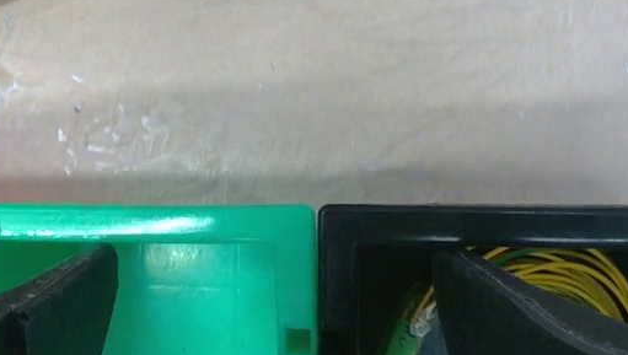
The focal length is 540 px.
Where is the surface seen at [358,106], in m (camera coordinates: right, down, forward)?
(0.017, -0.028, 0.215)

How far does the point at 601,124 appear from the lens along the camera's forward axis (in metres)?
0.20

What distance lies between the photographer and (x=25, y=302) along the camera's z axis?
0.10 metres

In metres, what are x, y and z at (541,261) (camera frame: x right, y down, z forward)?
(0.067, 0.025, 0.162)

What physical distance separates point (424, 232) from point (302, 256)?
0.099ft

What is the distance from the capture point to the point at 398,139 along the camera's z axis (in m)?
0.21

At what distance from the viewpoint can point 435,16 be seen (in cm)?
21.4

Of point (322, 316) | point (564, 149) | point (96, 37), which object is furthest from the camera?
point (96, 37)

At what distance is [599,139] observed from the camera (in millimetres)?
205

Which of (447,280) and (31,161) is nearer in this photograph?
(447,280)

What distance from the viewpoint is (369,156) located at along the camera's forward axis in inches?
8.43

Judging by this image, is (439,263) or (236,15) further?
(236,15)

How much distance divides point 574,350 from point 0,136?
24.0cm

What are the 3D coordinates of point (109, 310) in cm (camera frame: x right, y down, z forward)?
(-5.5, 3.6, 14.0)

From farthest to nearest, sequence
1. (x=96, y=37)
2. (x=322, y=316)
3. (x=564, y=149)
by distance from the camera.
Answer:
(x=96, y=37) → (x=564, y=149) → (x=322, y=316)

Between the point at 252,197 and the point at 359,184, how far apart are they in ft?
0.14

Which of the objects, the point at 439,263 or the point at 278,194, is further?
the point at 278,194

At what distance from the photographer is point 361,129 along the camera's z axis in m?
0.21

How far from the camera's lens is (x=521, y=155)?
20.8cm

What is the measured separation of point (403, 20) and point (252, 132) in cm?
7.4

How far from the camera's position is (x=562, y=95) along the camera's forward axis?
0.21m

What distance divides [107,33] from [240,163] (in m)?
0.08

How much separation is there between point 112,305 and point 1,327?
0.06 meters
